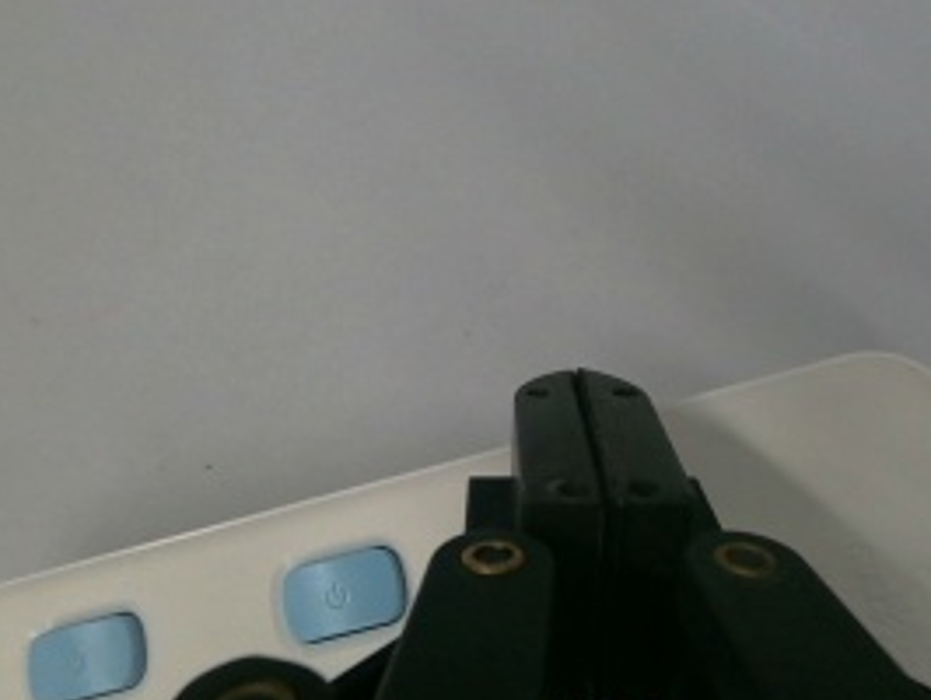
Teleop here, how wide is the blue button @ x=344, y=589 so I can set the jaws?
1.1cm
